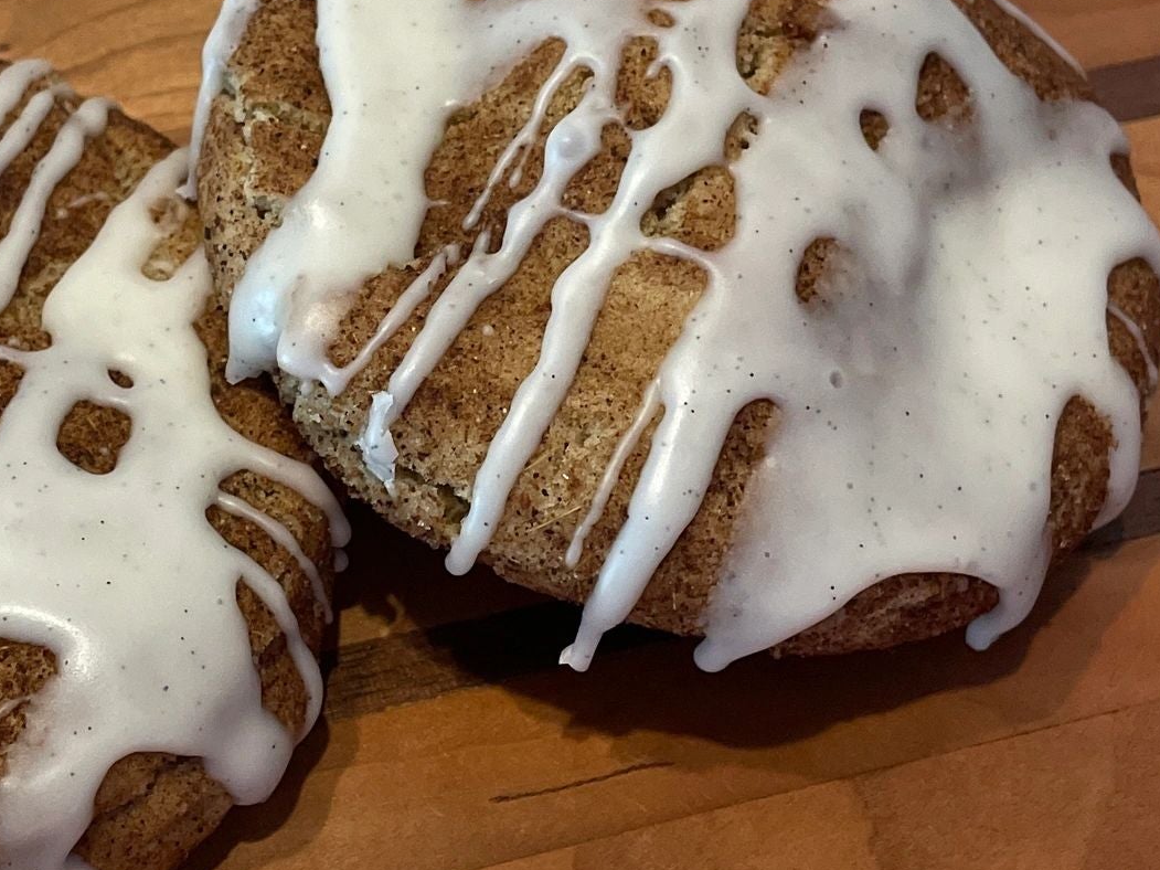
How far from the camera would you say the glazed cookie at (x=681, y=244) is, in centimeters? Roughly is fine. Leave out the unit.
37
